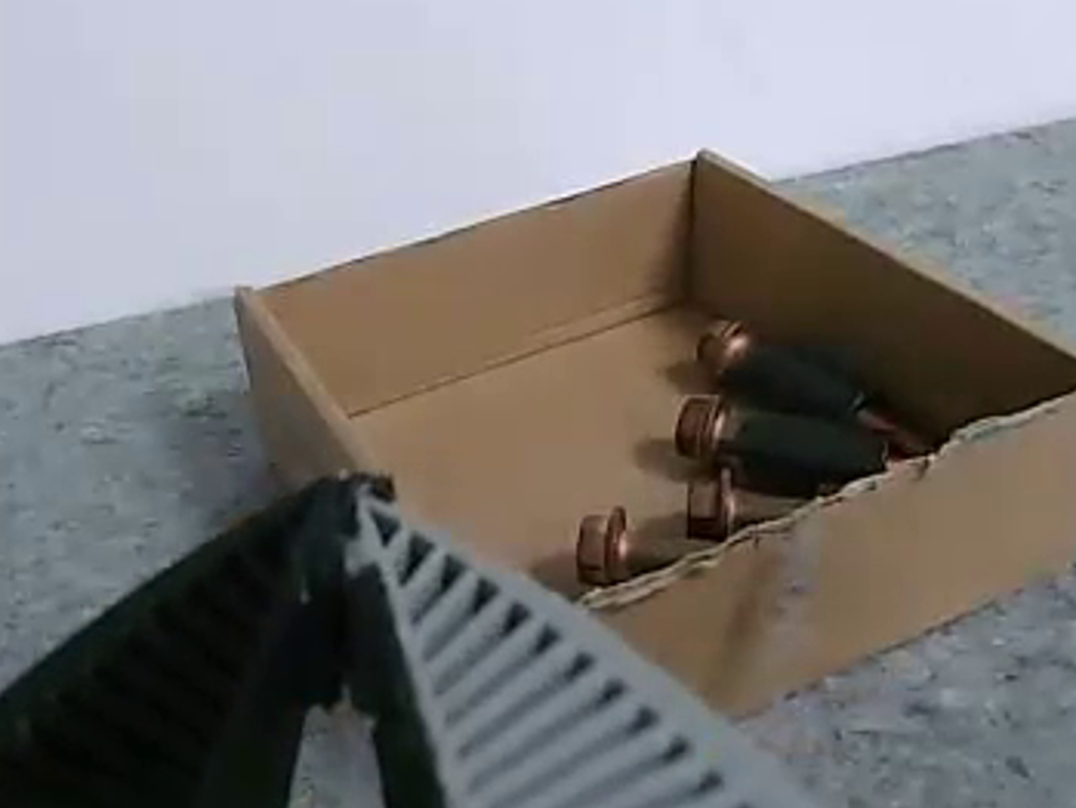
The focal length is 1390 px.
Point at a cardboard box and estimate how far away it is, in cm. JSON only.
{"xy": [504, 365], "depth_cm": 41.5}
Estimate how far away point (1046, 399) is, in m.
0.309
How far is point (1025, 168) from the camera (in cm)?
49.7
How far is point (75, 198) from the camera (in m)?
0.461
